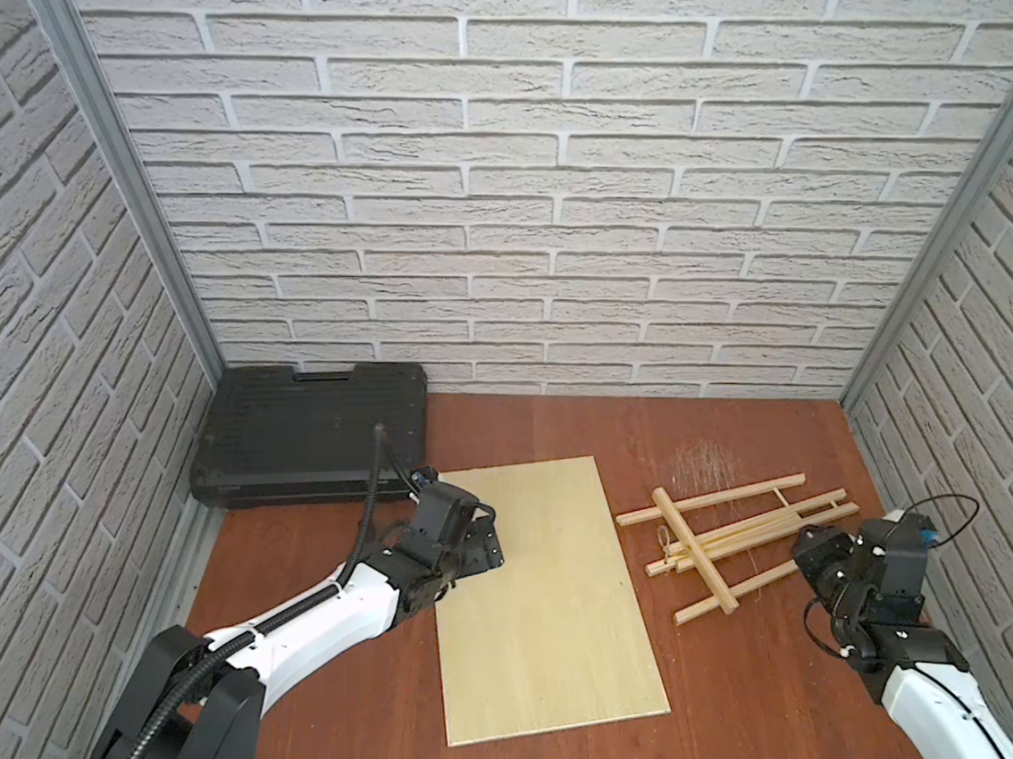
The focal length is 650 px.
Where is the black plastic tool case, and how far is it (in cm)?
(276, 437), 107.3 cm
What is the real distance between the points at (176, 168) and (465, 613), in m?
0.77
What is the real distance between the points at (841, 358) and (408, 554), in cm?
93.6
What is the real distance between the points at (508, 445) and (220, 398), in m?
0.51
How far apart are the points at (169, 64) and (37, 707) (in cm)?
80.5
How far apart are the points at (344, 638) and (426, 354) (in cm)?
71.8
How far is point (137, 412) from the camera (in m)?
0.96
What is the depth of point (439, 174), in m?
0.93
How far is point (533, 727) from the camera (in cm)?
85.1
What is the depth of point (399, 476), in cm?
78.7
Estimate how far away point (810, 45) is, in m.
0.80
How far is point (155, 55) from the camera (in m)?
0.81
